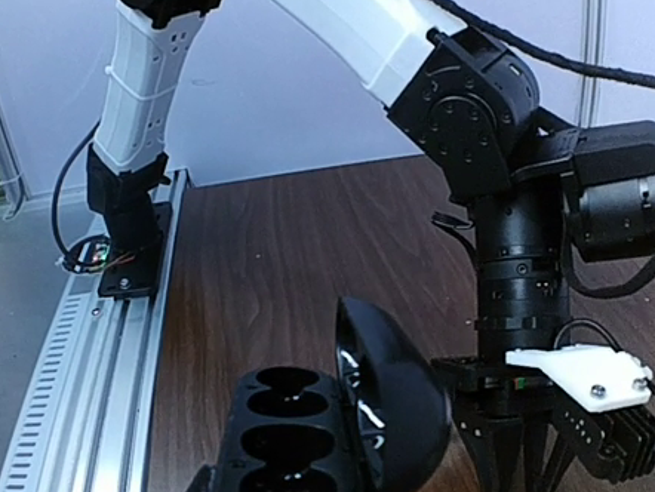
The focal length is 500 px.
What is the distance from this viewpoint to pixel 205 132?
74.3 centimetres

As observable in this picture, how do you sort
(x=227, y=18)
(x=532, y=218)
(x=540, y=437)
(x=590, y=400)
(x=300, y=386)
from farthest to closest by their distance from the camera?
1. (x=227, y=18)
2. (x=540, y=437)
3. (x=532, y=218)
4. (x=590, y=400)
5. (x=300, y=386)

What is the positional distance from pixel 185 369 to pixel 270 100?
1.474 feet

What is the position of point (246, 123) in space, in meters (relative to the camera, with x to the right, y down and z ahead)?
(-0.122, -0.186, 0.744)

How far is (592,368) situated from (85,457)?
358mm

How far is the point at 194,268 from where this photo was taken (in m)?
0.556

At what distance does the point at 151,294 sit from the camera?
20.32 inches

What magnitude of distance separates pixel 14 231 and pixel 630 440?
77.4cm

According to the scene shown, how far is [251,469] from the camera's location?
0.243ft

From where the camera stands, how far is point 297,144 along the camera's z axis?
0.771 metres

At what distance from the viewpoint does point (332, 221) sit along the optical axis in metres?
0.619

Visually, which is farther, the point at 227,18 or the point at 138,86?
the point at 227,18

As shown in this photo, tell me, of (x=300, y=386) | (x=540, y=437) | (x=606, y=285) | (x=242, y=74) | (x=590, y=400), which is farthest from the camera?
(x=242, y=74)

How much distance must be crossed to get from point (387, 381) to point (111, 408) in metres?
0.385

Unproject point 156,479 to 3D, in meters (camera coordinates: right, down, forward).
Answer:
(-0.124, 0.176, 0.333)

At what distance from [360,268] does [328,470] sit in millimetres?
464

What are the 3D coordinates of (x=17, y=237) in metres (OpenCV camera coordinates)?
(-0.454, -0.008, 0.639)

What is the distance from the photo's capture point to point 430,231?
0.584 m

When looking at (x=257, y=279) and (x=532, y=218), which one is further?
(x=257, y=279)

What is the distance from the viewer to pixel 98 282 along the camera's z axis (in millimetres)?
538

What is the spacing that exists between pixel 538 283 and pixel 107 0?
656mm

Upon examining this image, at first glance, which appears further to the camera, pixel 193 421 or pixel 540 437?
pixel 193 421

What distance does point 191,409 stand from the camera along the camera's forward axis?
0.390 m
